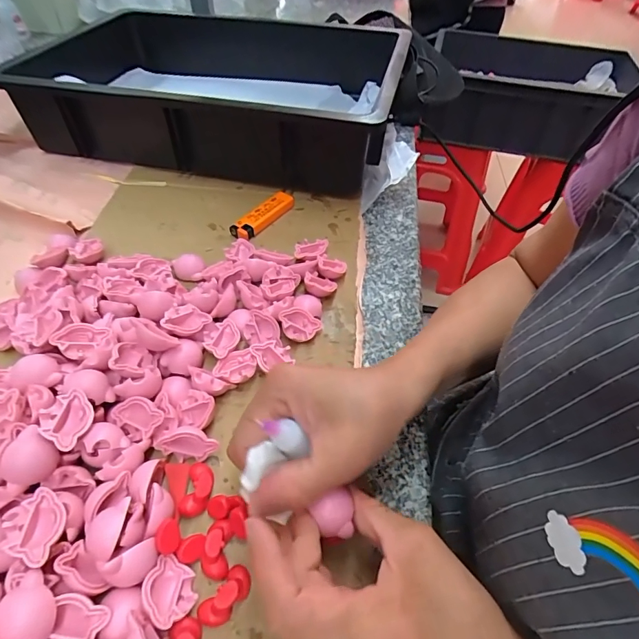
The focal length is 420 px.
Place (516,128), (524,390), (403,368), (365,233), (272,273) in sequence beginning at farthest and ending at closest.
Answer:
(516,128) → (365,233) → (272,273) → (403,368) → (524,390)

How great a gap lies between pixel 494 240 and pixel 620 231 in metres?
1.34

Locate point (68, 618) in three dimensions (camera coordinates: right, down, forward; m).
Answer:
(-0.127, 0.152, 0.214)

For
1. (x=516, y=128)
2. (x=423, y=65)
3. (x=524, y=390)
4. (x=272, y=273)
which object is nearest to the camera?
(x=524, y=390)

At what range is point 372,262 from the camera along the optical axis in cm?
43.3

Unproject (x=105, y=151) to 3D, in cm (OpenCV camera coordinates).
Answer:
(-25.4, -19.9, 50.0)

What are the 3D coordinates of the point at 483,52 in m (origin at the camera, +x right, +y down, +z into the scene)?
(0.518, -0.846, 1.338)

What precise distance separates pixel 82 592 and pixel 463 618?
18.7cm

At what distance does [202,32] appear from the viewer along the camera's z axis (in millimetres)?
641

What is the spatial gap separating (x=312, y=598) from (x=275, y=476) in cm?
6.2

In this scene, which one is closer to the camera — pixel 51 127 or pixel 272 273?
pixel 272 273

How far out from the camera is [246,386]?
0.32 meters

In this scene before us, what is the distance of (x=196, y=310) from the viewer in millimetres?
332

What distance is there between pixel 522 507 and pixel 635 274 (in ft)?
0.38

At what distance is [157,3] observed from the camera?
89.3 centimetres

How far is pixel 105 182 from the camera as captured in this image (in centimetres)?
47.6

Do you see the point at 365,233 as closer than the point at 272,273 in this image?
No

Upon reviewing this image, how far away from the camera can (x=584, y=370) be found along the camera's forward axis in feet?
0.60

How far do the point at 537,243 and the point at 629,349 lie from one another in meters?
0.19

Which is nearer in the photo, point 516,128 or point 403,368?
point 403,368

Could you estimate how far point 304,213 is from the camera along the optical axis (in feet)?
1.55

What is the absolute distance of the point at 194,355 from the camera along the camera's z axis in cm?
31.8

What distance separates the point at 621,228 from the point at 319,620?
0.22 metres
